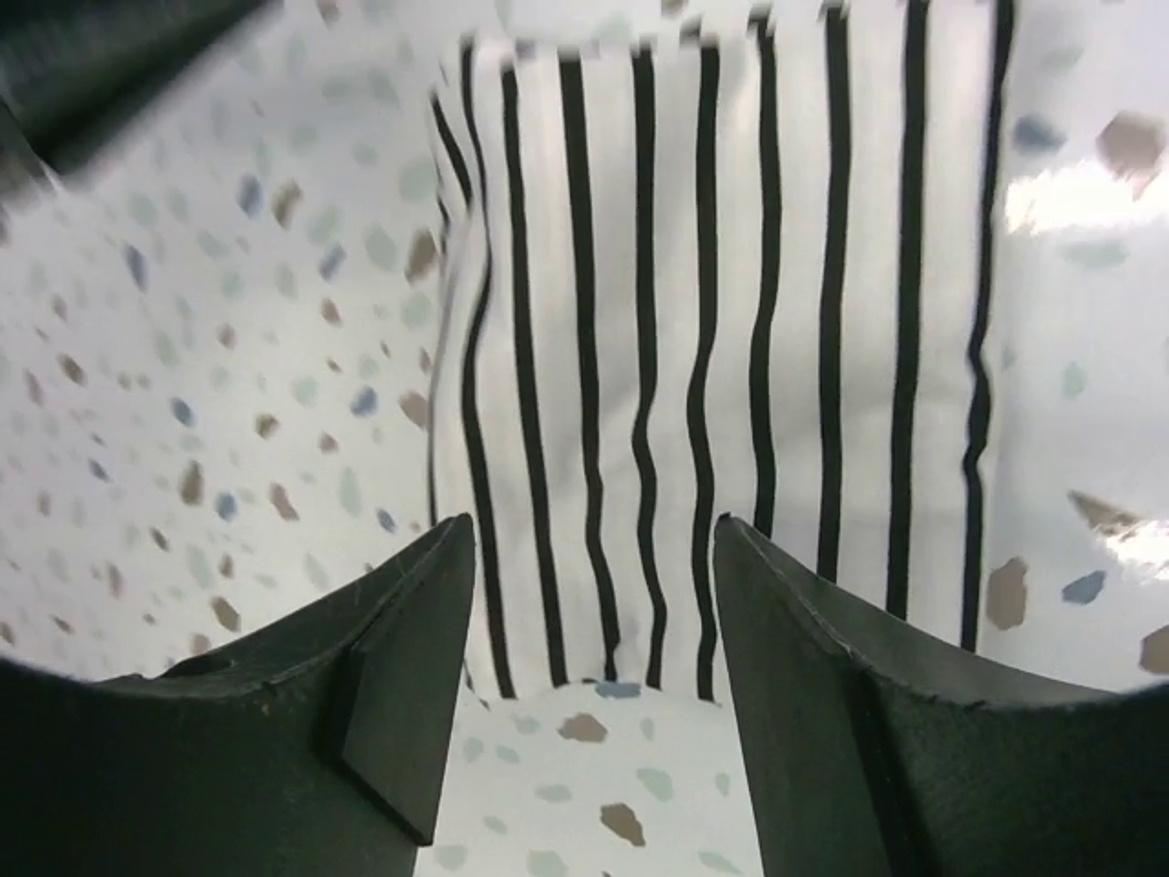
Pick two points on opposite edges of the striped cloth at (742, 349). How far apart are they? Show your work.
Real size ~ 18.1 cm
Endpoints: (441, 348), (987, 351)
Size in the image = sqrt((987 - 441)**2 + (351 - 348)**2) = 546 px
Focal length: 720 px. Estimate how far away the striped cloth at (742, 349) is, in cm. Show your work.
Distance = focal length * real size / size in the image = 720 * 18.1 / 546 = 23.9 cm
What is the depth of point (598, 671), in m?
0.264
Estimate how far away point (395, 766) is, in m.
0.094
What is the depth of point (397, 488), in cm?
29.3
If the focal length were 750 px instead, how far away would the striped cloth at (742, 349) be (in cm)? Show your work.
Distance = focal length * real size / size in the image = 750 * 18.1 / 546 = 24.9 cm
